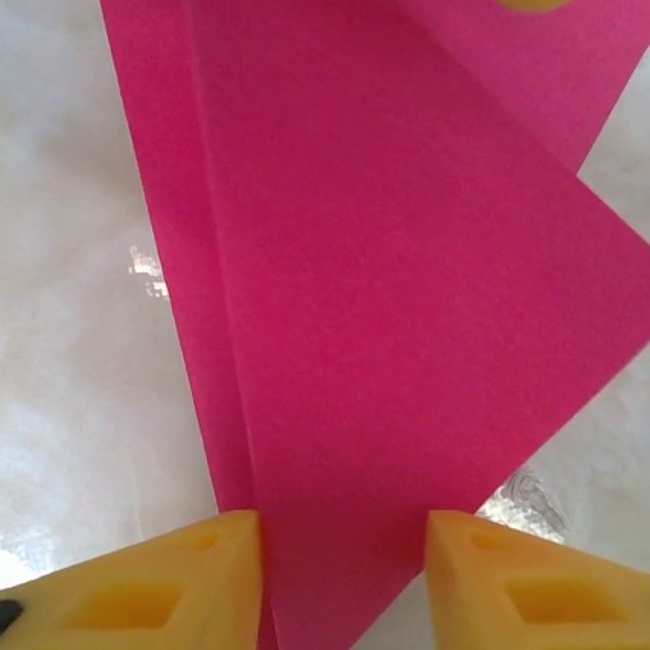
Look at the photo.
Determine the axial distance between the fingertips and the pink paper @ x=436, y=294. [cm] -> 3.2 cm from the fingertips.
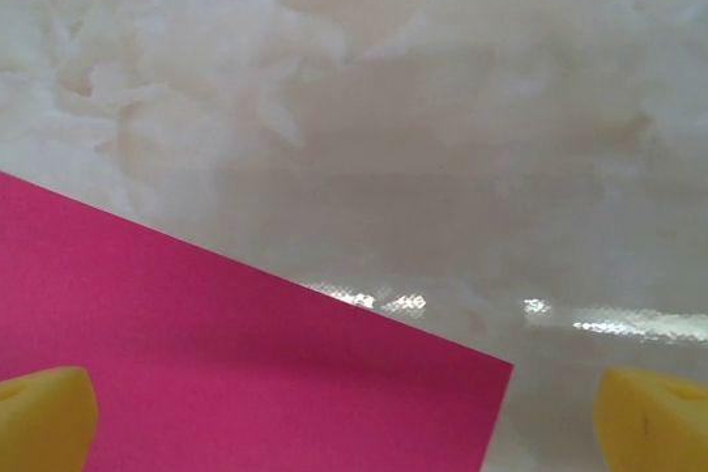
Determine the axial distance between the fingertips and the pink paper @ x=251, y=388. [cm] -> 3.0 cm from the fingertips.
